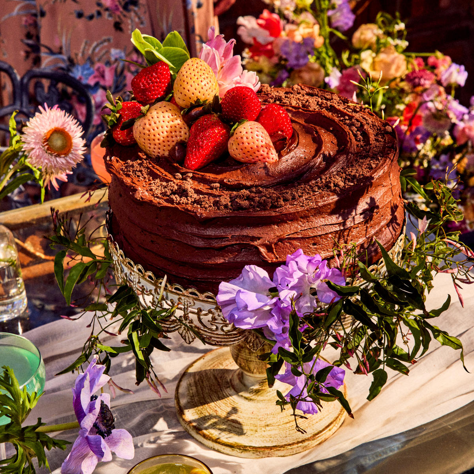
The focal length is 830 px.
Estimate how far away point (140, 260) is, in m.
0.66
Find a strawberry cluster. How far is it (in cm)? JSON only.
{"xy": [196, 117], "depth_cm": 65.7}
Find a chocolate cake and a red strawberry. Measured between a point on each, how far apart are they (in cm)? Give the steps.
Chocolate cake: pixel (262, 196), depth: about 61.1 cm
Red strawberry: pixel (206, 142), depth: about 63.2 cm
Offset in the image plane: about 5.9 cm
Depth offset = 63.2 - 61.1 = 2.1 cm
Total distance = sqrt(offset in the image plane^2 + depth offset^2) = sqrt(5.9^2 + 2.1^2) = 6.3 cm
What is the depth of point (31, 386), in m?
0.61
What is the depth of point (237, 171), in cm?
63.9
